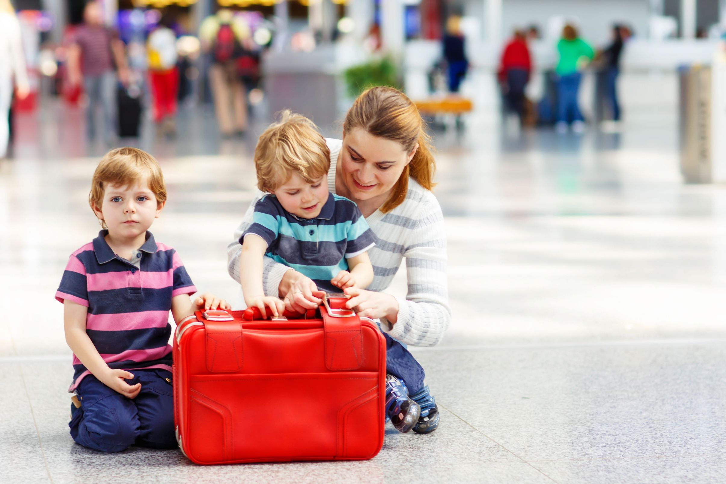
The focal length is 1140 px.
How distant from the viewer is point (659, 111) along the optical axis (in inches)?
913

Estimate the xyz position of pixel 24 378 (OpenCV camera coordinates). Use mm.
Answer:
(-1157, 468, 3880)

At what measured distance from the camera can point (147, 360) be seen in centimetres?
318

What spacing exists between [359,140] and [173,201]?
20.1ft

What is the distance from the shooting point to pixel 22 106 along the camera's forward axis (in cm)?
2865

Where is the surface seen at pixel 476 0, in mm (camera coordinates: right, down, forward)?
(2303, -4912, 23182)

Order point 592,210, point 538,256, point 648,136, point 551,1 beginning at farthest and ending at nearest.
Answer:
point 551,1 → point 648,136 → point 592,210 → point 538,256

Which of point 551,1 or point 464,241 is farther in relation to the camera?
point 551,1

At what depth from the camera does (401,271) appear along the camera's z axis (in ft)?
20.1

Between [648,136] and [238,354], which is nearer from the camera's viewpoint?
[238,354]

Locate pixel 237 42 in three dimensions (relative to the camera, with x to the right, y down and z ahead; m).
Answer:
(-1.99, -3.17, 18.09)

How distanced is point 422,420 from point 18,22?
999cm

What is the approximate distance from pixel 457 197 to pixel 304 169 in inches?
254

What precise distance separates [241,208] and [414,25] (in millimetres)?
15369

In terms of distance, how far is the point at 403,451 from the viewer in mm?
3089

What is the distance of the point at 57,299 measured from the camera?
2.98 metres

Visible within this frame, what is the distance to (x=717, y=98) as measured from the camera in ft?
33.7

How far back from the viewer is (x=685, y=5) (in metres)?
23.9

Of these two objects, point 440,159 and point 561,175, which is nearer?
point 561,175

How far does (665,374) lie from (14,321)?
2645 mm

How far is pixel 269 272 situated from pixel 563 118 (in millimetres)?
17631

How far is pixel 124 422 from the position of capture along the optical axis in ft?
9.93

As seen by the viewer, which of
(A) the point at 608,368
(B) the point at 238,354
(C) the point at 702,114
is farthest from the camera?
(C) the point at 702,114
